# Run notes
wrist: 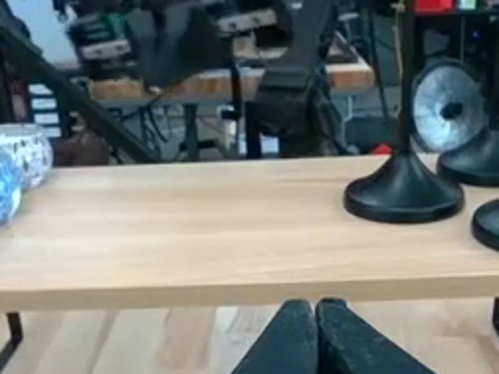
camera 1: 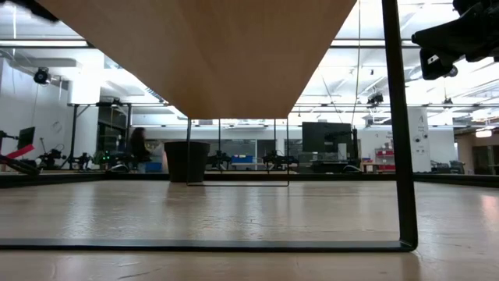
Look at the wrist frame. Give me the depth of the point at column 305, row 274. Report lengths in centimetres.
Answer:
29.4 cm
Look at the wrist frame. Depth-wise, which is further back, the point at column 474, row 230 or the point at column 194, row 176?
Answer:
the point at column 194, row 176
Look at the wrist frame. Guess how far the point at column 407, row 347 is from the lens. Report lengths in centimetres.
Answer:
48.1 cm
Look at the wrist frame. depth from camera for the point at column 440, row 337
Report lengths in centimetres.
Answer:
49.3 cm
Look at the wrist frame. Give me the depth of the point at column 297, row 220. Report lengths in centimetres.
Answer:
35.5 cm
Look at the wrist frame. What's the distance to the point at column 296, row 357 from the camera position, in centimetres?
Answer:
8.1 cm
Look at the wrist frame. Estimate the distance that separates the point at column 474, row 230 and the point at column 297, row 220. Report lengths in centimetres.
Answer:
9.3 cm
